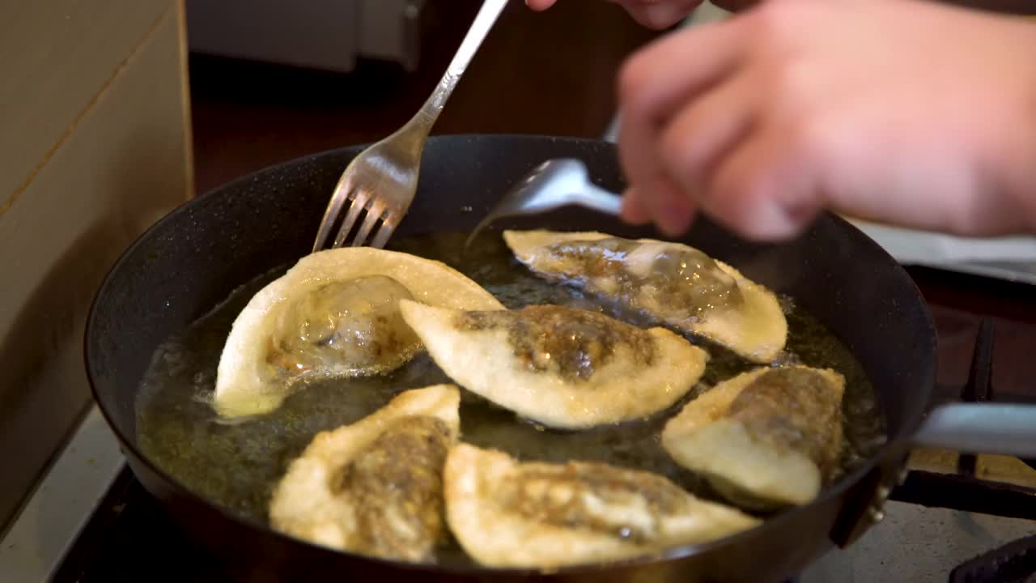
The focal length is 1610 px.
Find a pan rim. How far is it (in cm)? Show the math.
Pixel: (474, 568)
Opposite edges: (83, 344), (910, 438)
Span in pixels = √((910 − 83)² + (438 − 344)²) = 832 px
True span ≈ 24.1 cm
Distance from the camera = focal length × true span / span in pixels = 1610 × 24.1 / 832 = 46.6 cm
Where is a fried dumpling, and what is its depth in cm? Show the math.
Pixel: (572, 512)
Opposite edges: (447, 502), (755, 524)
Span in pixels = √((755 − 447)² + (524 − 502)²) = 309 px
True span ≈ 9.3 cm
Distance from the camera = focal length × true span / span in pixels = 1610 × 9.3 / 309 = 48.5 cm
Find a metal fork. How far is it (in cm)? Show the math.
Pixel: (551, 193)
Opposite edges: (469, 236), (617, 195)
Span in pixels = √((617 − 469)² + (236 − 195)²) = 154 px
True span ≈ 6.5 cm
Distance from the camera = focal length × true span / span in pixels = 1610 × 6.5 / 154 = 68.0 cm
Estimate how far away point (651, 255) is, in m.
0.626
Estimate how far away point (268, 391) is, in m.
0.559
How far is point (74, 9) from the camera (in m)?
0.578
